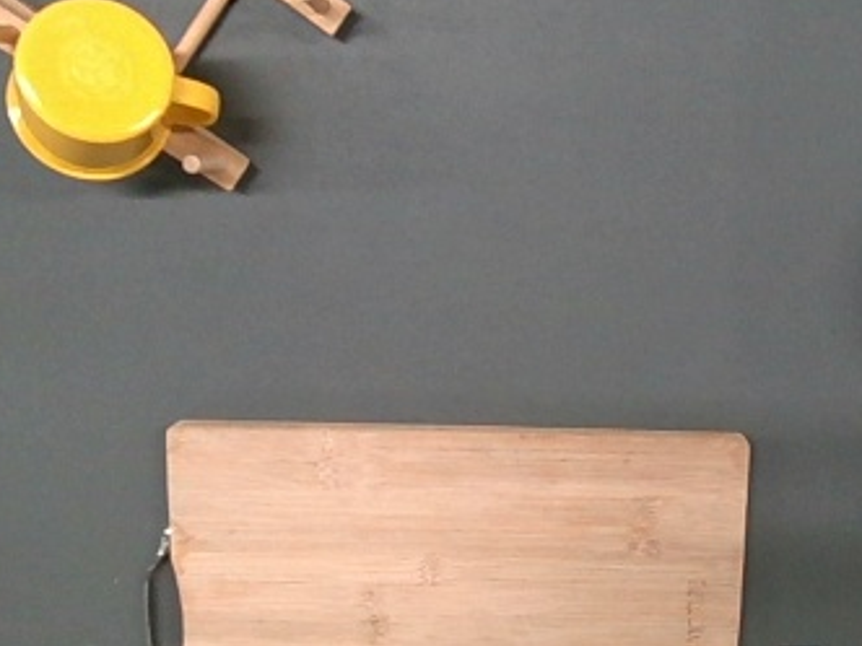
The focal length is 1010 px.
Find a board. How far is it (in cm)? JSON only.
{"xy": [445, 621], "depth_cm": 58.8}
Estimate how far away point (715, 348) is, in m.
0.574
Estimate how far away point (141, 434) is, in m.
0.580
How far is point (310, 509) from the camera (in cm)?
57.7
